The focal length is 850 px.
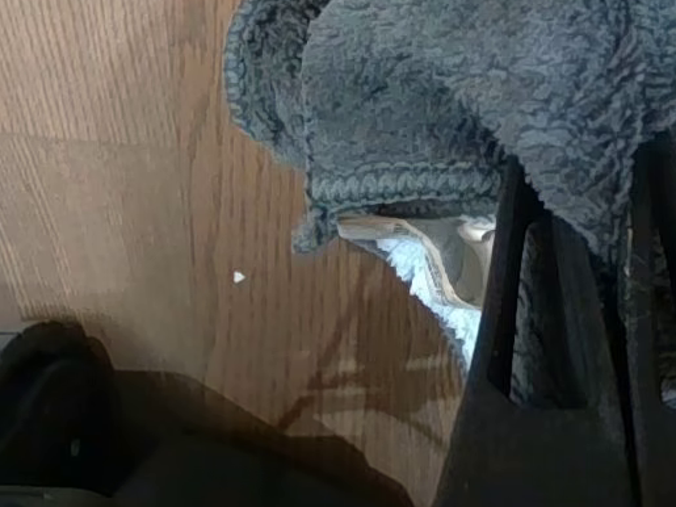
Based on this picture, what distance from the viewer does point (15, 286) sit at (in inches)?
23.42

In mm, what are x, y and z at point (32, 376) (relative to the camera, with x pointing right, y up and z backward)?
(-171, -67, -538)

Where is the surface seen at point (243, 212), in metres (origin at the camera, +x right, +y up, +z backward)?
(-0.056, 0.027, -0.534)

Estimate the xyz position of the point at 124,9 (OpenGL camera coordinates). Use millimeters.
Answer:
(-116, 136, -487)

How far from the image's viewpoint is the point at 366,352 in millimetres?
567

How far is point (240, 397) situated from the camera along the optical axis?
60.5 centimetres

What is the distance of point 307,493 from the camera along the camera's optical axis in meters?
0.567

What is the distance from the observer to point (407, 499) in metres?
0.620

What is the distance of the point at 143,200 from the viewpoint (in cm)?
54.4

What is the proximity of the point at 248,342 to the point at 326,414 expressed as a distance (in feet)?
0.240

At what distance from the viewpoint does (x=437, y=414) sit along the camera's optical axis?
579 mm

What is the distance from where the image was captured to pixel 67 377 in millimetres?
561

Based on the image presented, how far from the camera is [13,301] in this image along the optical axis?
1.972ft
